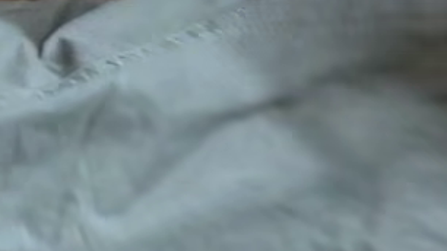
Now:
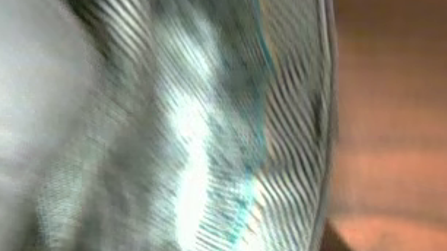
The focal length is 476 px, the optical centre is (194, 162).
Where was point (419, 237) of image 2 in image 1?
out of view
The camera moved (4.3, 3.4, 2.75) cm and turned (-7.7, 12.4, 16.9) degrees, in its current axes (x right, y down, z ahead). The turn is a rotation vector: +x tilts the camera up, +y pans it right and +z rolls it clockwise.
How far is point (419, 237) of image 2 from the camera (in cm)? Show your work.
Same point in image 1: out of view, so can't triangulate
Depth ≈ 17.5 cm
